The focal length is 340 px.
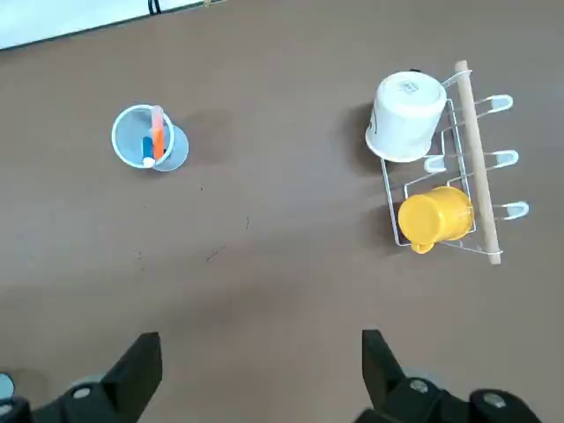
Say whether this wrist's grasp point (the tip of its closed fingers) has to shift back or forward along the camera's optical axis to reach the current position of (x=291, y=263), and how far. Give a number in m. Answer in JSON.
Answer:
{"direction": "forward", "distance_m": 0.432}

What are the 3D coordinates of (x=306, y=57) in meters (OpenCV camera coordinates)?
(0.039, -0.260, 0.569)

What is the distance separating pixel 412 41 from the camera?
56.5 cm

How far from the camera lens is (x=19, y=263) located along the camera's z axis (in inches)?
23.32

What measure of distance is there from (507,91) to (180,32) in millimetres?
556

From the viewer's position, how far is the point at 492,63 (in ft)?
1.85

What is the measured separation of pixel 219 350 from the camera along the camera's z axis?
1.959 feet

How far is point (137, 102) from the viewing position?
57.6 cm

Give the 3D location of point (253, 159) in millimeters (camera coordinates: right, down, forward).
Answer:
(-50, -92, 579)

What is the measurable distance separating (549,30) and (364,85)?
1.033ft

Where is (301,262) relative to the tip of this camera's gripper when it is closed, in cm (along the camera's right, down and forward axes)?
(4.1, 3.0, 43.2)

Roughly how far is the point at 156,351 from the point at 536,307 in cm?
67.3

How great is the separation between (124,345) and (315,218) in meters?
0.40

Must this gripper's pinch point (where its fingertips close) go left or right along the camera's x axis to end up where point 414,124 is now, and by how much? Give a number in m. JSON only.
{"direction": "right", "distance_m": 0.174}

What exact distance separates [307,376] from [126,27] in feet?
2.21

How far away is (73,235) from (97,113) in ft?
0.71

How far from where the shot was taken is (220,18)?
567 millimetres

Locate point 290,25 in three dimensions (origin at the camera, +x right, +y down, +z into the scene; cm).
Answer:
(1.2, -31.2, 56.6)

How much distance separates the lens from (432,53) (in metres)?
0.56

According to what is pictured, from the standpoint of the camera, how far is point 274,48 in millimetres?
569

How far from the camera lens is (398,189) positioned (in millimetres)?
577

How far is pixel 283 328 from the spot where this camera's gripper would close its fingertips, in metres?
0.46
